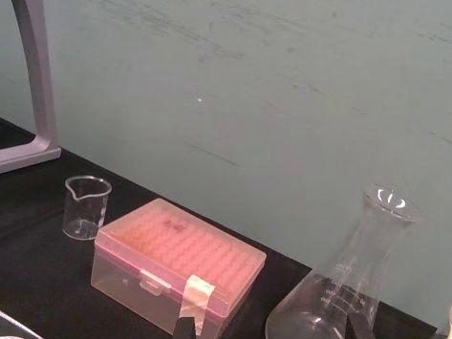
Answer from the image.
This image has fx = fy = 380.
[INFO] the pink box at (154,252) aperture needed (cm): 11.8
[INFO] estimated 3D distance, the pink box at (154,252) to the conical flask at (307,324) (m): 0.130
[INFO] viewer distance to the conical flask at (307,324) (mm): 290
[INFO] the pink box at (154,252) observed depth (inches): 11.3
